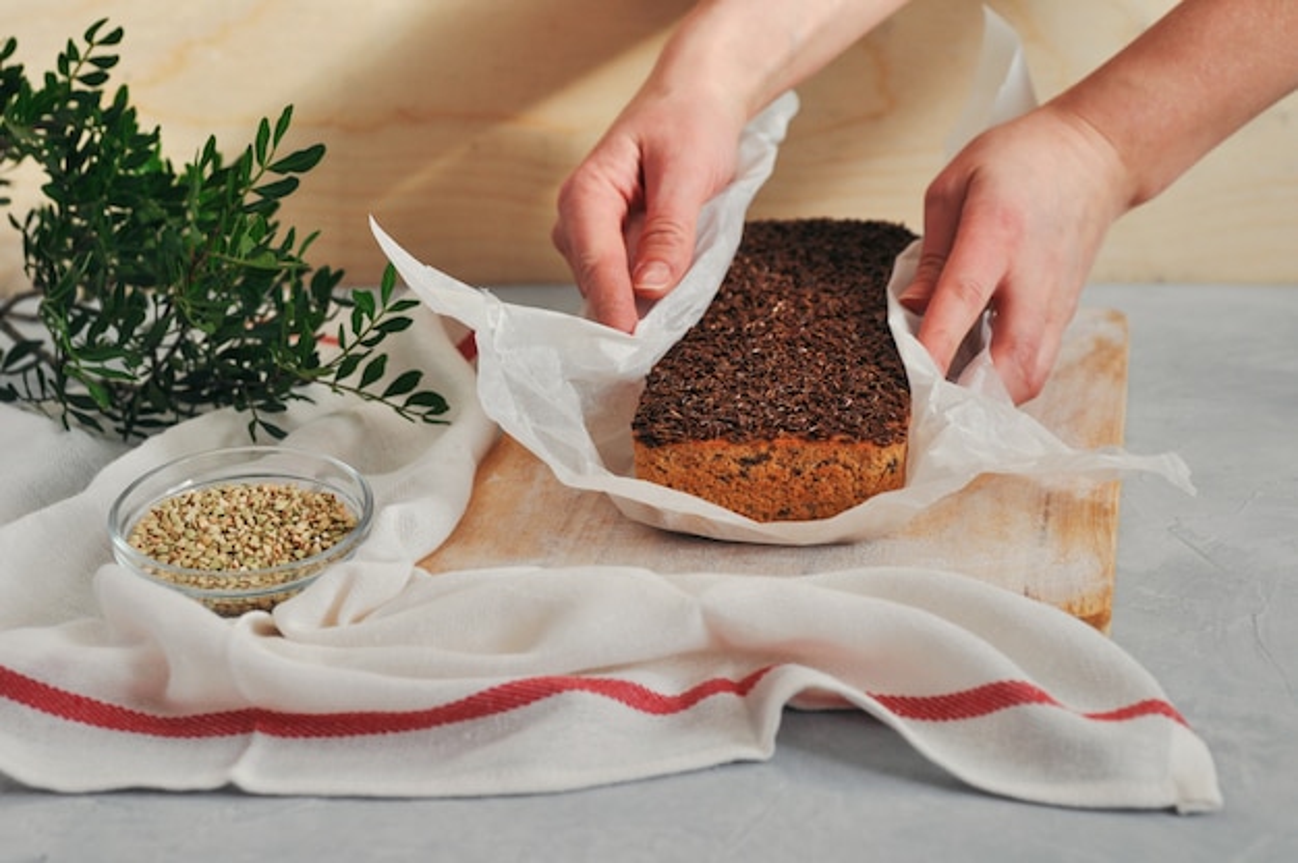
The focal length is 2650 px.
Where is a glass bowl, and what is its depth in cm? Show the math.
Location: (241, 523)
Edge pixels: (113, 538), (372, 509)
Size in the image = √((372 − 113)² + (538 − 509)²) = 261 px
Physical size ≈ 9.0 cm
Distance = focal length × physical size / size in the image = 2650 × 9.0 / 261 = 91.4 cm
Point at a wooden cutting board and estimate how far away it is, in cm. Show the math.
Location: (944, 534)
Edge pixels: (421, 565), (1118, 484)
Size in the image = √((1118 − 421)² + (565 − 484)²) = 702 px
Physical size ≈ 24.8 cm
Distance = focal length × physical size / size in the image = 2650 × 24.8 / 702 = 93.6 cm
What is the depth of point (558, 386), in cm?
96.3
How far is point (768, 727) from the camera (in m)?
0.819
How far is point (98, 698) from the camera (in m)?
0.845
